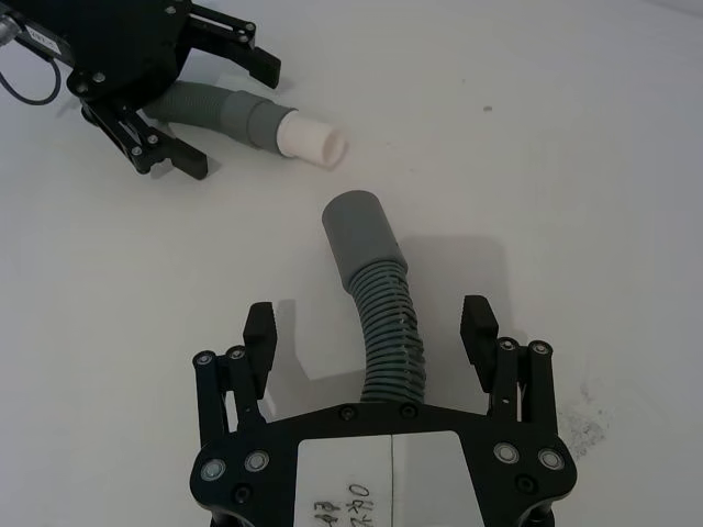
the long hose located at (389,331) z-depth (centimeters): 15.4
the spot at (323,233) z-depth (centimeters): 19.7
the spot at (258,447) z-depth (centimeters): 10.8
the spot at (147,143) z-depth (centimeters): 20.8
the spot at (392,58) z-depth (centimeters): 24.8
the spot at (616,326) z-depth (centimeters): 15.8
